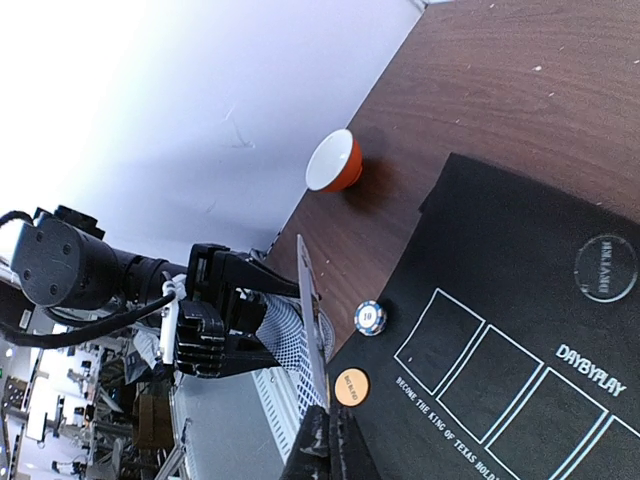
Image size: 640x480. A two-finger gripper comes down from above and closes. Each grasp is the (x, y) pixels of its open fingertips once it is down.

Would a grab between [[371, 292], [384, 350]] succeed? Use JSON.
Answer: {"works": true}

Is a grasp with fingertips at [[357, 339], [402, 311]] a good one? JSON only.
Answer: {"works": true}

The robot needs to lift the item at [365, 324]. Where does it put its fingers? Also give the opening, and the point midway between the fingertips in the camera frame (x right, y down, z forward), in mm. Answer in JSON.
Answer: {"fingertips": [[369, 344], [385, 297]], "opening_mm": 62, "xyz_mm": [66, 104, 412]}

